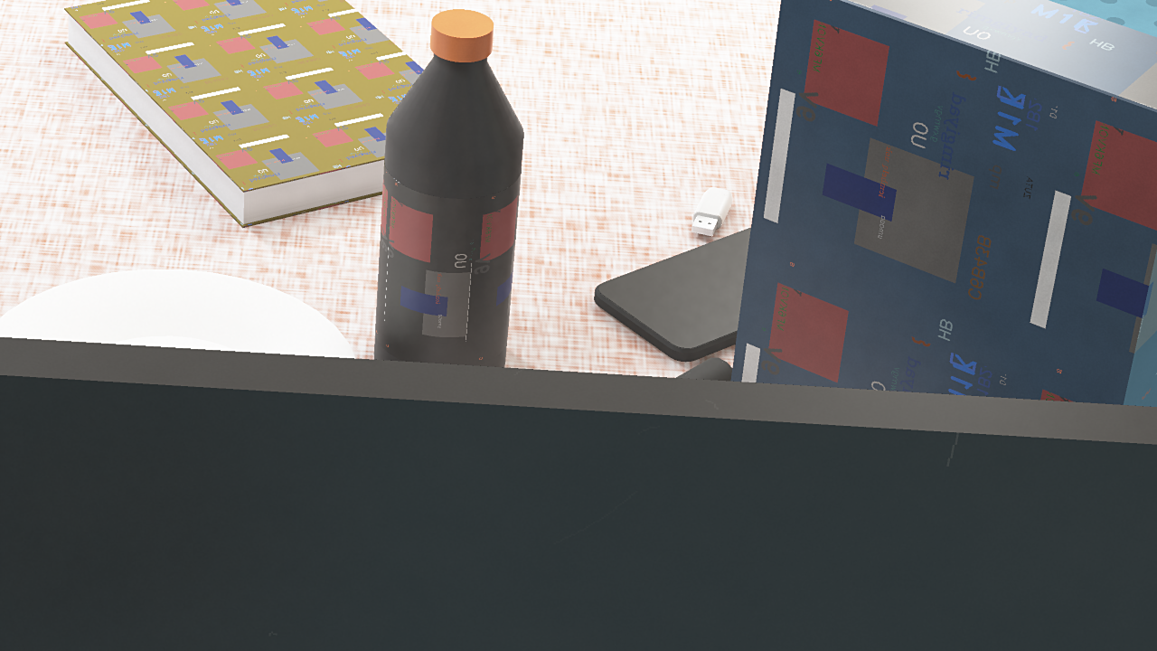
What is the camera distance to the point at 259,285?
5.119ft

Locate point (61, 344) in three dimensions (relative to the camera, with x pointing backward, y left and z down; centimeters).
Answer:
(-89.5, 15.2, 0.6)

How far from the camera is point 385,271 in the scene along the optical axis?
1.505 m

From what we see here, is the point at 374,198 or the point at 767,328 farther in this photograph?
the point at 374,198

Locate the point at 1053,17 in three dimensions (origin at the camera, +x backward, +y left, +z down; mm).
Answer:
(-1257, -196, -127)

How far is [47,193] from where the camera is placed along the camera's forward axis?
5.433 feet

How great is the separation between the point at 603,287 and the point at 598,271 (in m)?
0.030

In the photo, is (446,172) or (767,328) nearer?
(767,328)

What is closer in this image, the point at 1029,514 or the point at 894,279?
the point at 1029,514

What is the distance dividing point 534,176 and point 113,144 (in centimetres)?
23.7

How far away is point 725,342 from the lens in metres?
1.575

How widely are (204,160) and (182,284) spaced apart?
0.128 meters

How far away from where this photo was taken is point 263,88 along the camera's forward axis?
1727 millimetres

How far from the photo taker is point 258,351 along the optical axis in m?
1.531

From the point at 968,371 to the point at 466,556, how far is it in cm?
43.4

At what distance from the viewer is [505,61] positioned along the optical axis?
1.827m

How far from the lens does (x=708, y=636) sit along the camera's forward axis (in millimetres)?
935
